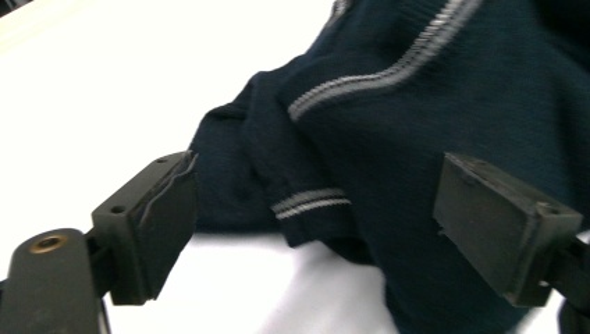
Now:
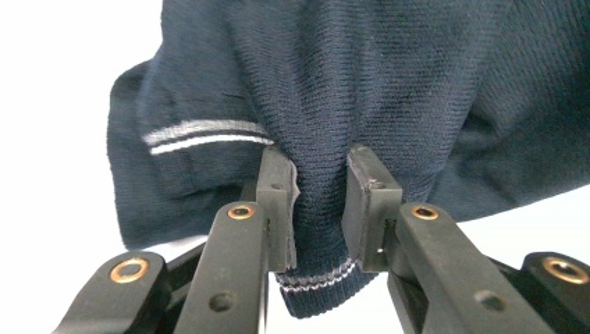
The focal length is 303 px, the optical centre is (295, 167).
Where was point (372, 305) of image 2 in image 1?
out of view
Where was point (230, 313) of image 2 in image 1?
on the gripper
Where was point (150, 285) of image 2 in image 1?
on the gripper
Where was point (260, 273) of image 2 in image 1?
on the gripper
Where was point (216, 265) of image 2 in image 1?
on the gripper
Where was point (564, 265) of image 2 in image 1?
on the gripper
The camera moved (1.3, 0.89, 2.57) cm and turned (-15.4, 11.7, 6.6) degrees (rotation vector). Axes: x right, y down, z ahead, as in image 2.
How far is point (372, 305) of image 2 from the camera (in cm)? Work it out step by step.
Same point in image 1: out of view, so can't triangulate
Depth ≈ 12.3 cm
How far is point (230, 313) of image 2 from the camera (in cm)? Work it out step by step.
Same point in image 1: it moves with the camera, so can't triangulate
Depth ≈ 4.9 cm
